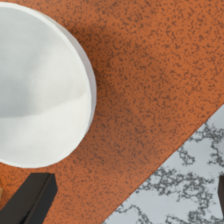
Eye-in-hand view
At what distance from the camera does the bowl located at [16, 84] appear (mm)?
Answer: 298 millimeters.
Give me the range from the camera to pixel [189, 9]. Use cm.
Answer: 22.9 centimeters.
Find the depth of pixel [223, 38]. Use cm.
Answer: 22.7 centimeters.
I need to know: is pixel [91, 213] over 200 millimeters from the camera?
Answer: Yes.
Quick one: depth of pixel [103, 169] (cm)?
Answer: 30.3 centimeters.
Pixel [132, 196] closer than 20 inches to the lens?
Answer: No.
